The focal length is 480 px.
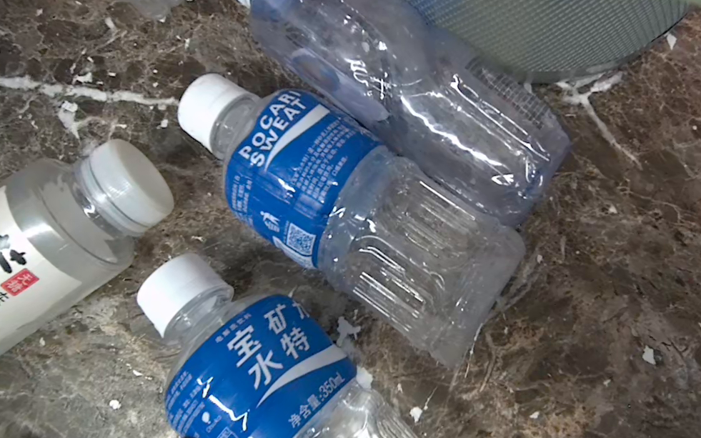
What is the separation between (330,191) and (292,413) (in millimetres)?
76

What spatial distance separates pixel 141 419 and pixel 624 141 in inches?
10.82

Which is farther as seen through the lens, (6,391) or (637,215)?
(6,391)

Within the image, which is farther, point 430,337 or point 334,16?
point 334,16

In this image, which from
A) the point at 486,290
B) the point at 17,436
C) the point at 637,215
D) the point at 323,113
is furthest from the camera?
the point at 17,436

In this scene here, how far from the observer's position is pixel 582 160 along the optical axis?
0.23 metres

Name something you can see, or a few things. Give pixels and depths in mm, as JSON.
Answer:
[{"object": "blue-labelled bottle", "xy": [269, 404], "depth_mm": 182}]

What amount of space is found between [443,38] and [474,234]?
0.08 meters

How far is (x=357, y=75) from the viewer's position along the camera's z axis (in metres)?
0.21

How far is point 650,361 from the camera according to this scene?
0.21 m

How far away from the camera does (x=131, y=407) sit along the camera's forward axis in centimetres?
25.9

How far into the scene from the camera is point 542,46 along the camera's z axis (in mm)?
209

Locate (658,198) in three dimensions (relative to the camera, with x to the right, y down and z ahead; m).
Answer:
(0.158, -0.009, 0.223)

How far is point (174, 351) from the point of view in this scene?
259 mm

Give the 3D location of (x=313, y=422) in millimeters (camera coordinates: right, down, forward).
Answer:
(-12, 68, 181)

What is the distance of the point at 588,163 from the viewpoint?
9.17 inches

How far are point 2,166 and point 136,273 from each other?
0.10 metres

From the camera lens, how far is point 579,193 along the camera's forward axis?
0.759 feet
